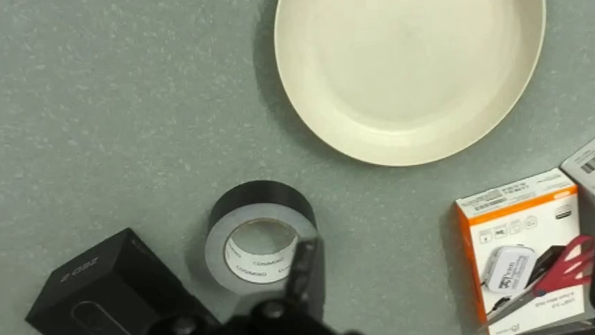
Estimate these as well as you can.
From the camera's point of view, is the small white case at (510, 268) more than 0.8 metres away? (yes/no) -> No
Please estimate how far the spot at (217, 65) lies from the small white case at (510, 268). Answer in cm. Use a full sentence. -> Measured point to point, the spot at (217, 65) and the small white case at (510, 268) are 37.6 centimetres apart.
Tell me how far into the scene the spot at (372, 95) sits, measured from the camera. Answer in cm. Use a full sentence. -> The estimated depth of the spot at (372, 95) from the camera is 51.1 centimetres.
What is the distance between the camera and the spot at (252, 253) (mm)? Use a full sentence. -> The distance between the lens and the spot at (252, 253) is 591 millimetres.
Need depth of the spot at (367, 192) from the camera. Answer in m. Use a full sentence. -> Relative to the camera, the spot at (367, 192) sits at a depth of 0.564 metres.
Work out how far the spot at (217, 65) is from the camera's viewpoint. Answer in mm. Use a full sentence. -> In this image, the depth of the spot at (217, 65) is roughly 498 millimetres.
